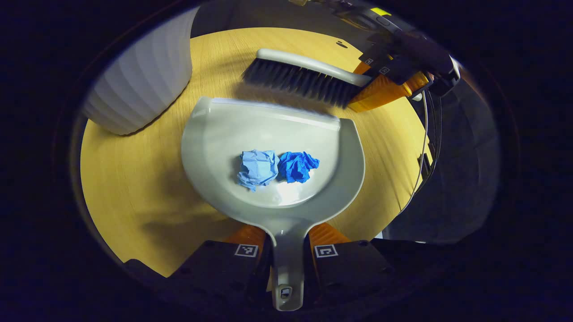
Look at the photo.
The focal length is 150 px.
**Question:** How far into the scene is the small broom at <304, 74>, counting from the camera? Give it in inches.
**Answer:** 4.9 in

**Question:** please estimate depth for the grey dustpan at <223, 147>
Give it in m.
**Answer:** 0.142 m

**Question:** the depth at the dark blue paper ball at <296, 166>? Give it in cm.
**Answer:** 14.1 cm

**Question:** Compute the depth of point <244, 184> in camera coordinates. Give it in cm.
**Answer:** 13.7 cm

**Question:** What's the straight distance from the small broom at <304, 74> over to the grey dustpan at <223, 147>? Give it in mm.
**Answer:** 127 mm

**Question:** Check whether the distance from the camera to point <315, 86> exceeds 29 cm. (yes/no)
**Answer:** no

